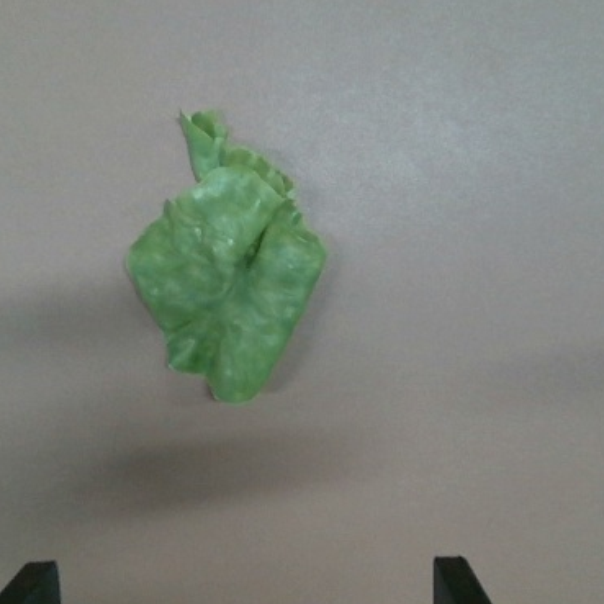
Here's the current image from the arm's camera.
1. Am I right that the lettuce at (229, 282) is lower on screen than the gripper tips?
No.
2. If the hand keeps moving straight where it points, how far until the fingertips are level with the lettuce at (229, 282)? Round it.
Looks like 6 inches.
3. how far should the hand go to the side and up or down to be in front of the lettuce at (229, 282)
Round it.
The move is 1 inch left and 3 inches up.
